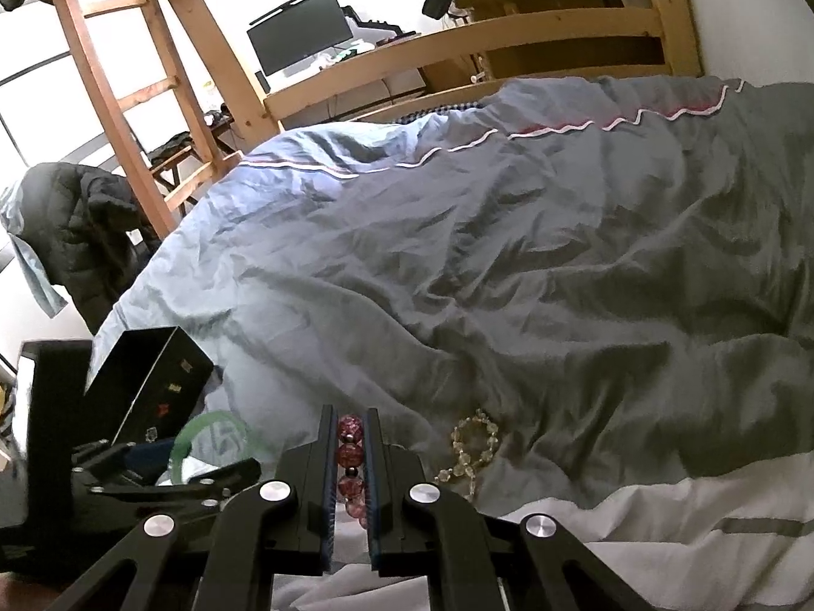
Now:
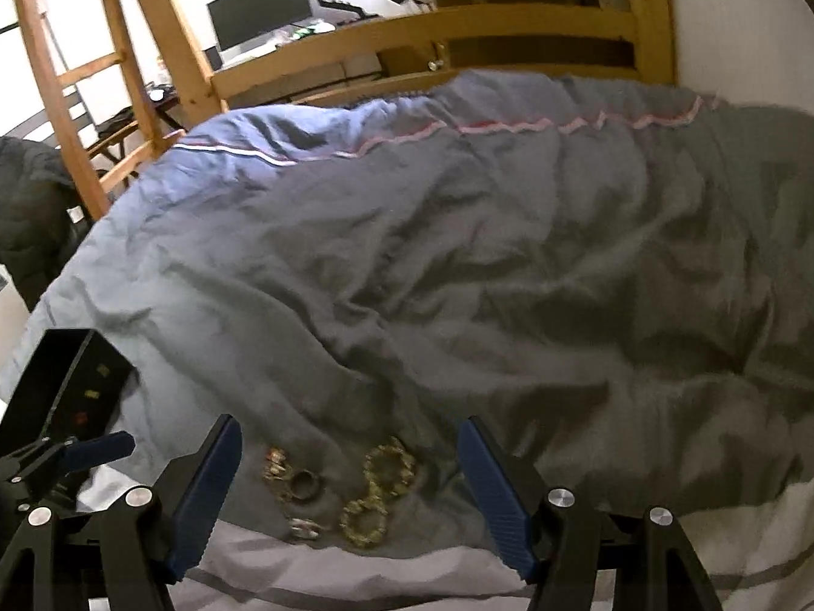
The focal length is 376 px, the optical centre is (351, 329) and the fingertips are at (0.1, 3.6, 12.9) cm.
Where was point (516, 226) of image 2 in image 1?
[572, 216]
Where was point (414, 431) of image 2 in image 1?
[498, 400]
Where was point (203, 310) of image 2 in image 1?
[284, 308]
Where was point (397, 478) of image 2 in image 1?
[483, 447]
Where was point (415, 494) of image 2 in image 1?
[501, 457]
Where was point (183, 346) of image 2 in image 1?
[266, 340]
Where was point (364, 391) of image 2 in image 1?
[449, 367]
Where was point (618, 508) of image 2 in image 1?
[686, 456]
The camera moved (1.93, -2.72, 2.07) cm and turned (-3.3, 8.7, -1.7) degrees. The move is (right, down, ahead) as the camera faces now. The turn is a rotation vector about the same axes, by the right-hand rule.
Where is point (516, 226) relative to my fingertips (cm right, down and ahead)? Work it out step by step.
In image 1: (572, 216)
Lens distortion: too large to triangulate
Estimated depth ≈ 28.8 cm
Right of the camera ≈ 14.0 cm
Down from the camera ≈ -8.7 cm
From the fingertips = (right, down, depth) − fingertips = (14.0, -8.7, 28.8) − (0.1, 3.6, 12.9) = (13.9, -12.3, 15.9) cm
Would the fingertips close on that exact spot? no
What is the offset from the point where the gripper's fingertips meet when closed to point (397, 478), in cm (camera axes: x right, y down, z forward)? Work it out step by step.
In image 1: (483, 447)
Lens distortion: small
Without the rotation = (483, 447) rotated by (3.3, -8.7, 1.7) degrees = (417, 422)
Disparity in y = 422 − 478 = -56 px
Pixels from centre = 422 − 329 = 93 px
Depth = (focal length × move down − pixels from centre × move ahead) ÷ disparity = (376 × (-2.72) − 93 × 2.07) ÷ (-56) = (-1022.72 − 192.51) ÷ (-56) = -1215.23 ÷ (-56) = 21.7 cm
Right of the camera ≈ 2.8 cm
Down from the camera ≈ 9.1 cm
From the fingertips = (right, down, depth) − fingertips = (2.8, 9.1, 21.7) − (0.1, 3.6, 12.9) = (2.7, 5.5, 8.8) cm
Would the fingertips close on that exact spot? no
